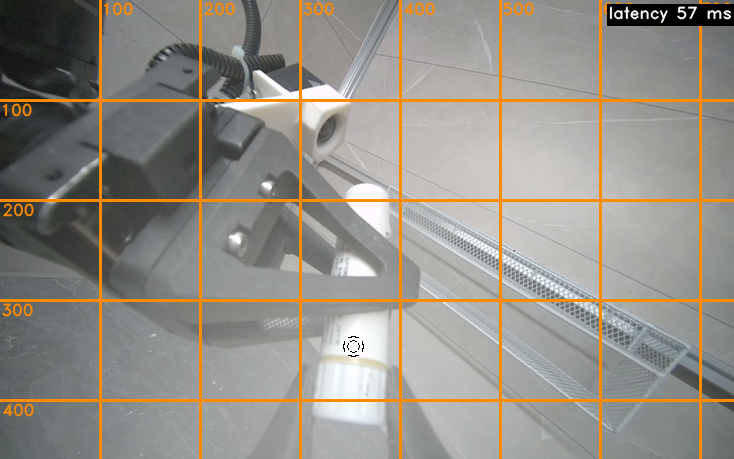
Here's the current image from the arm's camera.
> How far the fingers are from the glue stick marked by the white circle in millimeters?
I'd put it at 16 mm.
